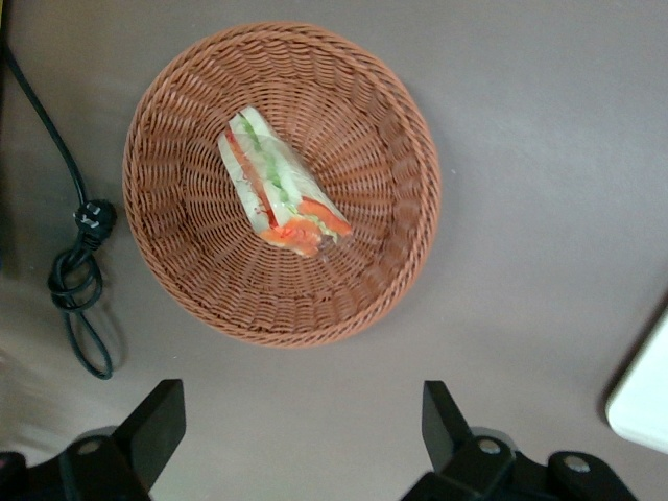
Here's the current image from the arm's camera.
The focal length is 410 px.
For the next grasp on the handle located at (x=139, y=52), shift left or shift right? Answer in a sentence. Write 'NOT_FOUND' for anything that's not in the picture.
NOT_FOUND

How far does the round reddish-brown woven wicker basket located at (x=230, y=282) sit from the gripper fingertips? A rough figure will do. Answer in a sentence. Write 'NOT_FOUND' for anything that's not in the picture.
From the fingertips, the distance to the round reddish-brown woven wicker basket located at (x=230, y=282) comes to 12 inches.

